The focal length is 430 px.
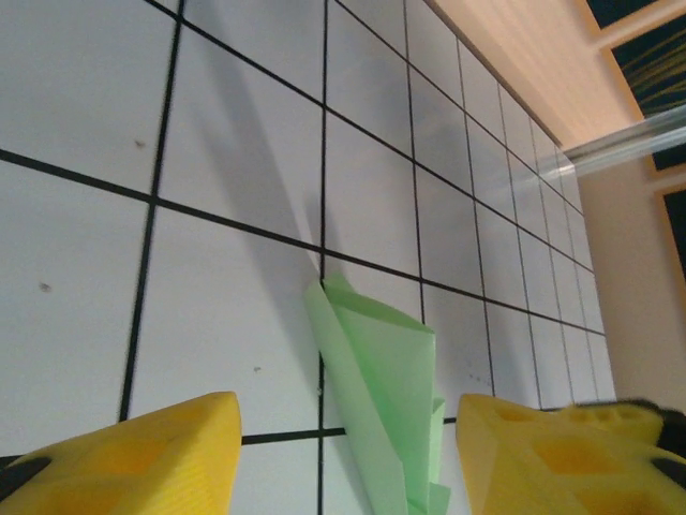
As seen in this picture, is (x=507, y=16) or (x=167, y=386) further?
(x=507, y=16)

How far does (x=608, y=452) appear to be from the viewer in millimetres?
66

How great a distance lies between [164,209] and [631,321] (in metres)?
0.737

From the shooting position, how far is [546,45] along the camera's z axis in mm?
535

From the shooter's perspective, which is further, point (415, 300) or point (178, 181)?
point (415, 300)

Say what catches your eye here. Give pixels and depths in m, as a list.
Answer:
- paper plane [381,386]: 0.204 m

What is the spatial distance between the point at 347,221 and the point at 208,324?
0.384ft

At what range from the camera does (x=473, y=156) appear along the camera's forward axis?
1.426ft

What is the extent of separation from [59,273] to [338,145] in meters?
0.182

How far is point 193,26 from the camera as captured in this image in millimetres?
218

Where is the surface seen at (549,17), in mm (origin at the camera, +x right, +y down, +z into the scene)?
(246, -286, 495)

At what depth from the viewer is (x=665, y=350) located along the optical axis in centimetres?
63.5

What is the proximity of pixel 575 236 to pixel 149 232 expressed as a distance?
0.644 meters

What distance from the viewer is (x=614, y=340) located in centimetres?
67.8

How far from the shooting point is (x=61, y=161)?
160mm

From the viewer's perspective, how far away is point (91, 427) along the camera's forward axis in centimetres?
14.9

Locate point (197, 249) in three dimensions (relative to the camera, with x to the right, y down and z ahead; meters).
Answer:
(-0.065, -0.005, 0.193)

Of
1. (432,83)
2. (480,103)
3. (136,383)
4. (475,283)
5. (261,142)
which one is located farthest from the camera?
(480,103)
